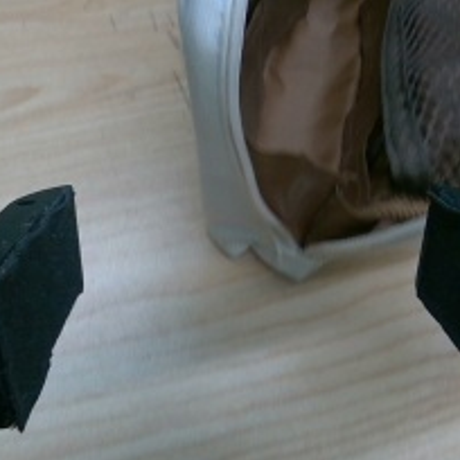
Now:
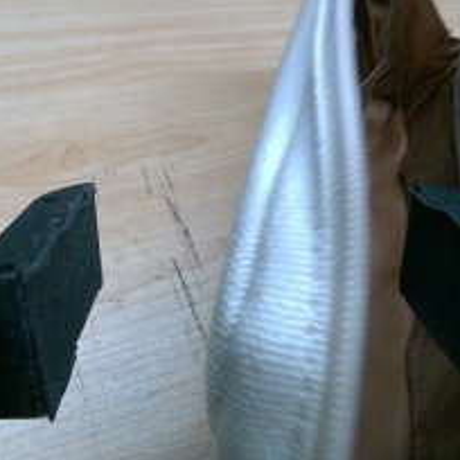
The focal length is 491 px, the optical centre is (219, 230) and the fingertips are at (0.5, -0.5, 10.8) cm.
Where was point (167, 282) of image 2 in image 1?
[168, 86]
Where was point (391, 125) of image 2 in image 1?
out of view
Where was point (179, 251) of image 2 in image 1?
[178, 67]
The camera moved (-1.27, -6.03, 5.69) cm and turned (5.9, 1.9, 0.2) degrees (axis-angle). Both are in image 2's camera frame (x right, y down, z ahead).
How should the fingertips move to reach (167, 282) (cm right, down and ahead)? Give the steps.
In image 1: (168, 86)
Lens distortion: small
With the camera's turn undone = (168, 86) rotated by (-5.9, -1.9, -0.2) degrees = (153, 139)
Disparity in y = 139 − 282 = -143 px
Pixels from centre = 139 − 230 = -91 px
Depth = (focal length × move down − pixels from centre × move ahead) / disparity = (491 × (-6.03) − (-91) × 5.69) / (-143) = (-2960.73 − (-517.79)) / (-143) = -2442.94 / (-143) = 17.1 cm
Right of the camera = (x − centre x) × depth / focal length = (167 − 219) × 17.1 / 491 = -1.8 cm
Down from the camera = (y − centre y) × depth / focal length = (282 − 230) × 17.1 / 491 = 1.8 cm
Offset = (right, down, depth) − fingertips = (-1.8, 1.8, 17.1) − (0.5, -0.5, 10.8) = (-2.3, 2.3, 6.3) cm
If I closed now, would that point be between the fingertips? no
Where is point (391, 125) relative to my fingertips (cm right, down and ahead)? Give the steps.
In image 1: out of view, so can't triangulate
Estimated depth ≈ 21.7 cm
Right of the camera = (x − centre x) × depth / focal length = (391 − 219) × 21.7 / 491 = 7.6 cm
Down from the camera = (y − centre y) × depth / focal length = (125 − 230) × 21.7 / 491 = -4.6 cm
Offset = (right, down, depth) − fingertips = (7.6, -4.6, 21.7) − (0.5, -0.5, 10.8) = (7.1, -4.1, 10.9) cm
If I closed now, would that point be between the fingertips? no
